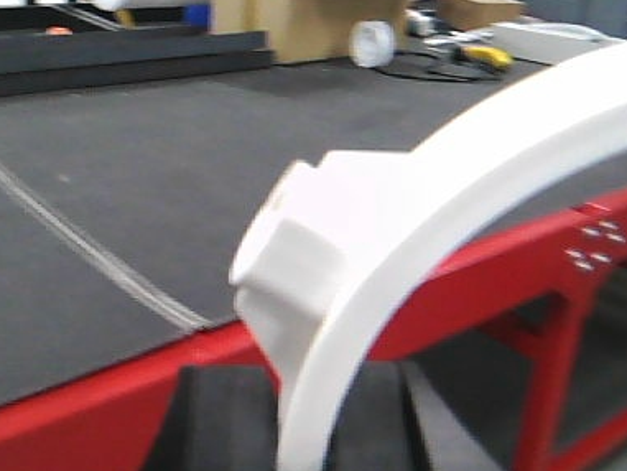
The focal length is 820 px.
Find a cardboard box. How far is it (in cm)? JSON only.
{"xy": [466, 7], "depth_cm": 219.2}
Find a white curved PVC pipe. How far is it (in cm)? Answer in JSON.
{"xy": [352, 229], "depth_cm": 10.1}
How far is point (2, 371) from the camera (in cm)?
68.1
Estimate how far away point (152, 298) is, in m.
0.811
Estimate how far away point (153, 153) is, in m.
1.209
